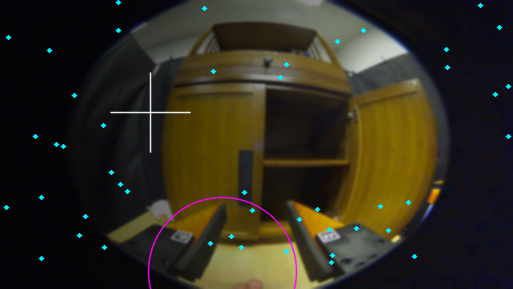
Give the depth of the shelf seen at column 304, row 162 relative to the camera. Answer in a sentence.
Relative to the camera, the shelf seen at column 304, row 162 sits at a depth of 0.310 m.

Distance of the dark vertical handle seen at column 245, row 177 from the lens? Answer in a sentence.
The distance from the camera to the dark vertical handle seen at column 245, row 177 is 0.270 m.

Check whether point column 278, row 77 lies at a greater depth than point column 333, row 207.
no

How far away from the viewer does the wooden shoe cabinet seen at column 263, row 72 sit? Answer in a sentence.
Relative to the camera, the wooden shoe cabinet seen at column 263, row 72 sits at a depth of 0.295 m.

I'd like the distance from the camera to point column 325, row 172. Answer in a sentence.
Seen from the camera, point column 325, row 172 lies at a depth of 0.458 m.

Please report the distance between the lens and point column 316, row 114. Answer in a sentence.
The camera sees point column 316, row 114 at a depth of 0.550 m.

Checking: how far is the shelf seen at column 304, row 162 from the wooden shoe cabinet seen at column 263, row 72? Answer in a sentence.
The real-world distance between the shelf seen at column 304, row 162 and the wooden shoe cabinet seen at column 263, row 72 is approximately 0.296 m.

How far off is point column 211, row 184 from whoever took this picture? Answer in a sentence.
The camera sees point column 211, row 184 at a depth of 0.301 m.

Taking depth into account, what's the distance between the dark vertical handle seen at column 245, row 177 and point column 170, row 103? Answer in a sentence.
The dark vertical handle seen at column 245, row 177 and point column 170, row 103 sit about 0.303 m from each other.

